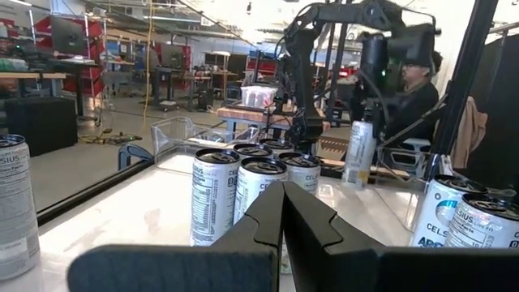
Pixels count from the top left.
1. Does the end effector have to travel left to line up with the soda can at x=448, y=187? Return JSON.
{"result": false}
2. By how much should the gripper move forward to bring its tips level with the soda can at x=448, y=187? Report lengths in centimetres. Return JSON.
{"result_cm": 17.8}
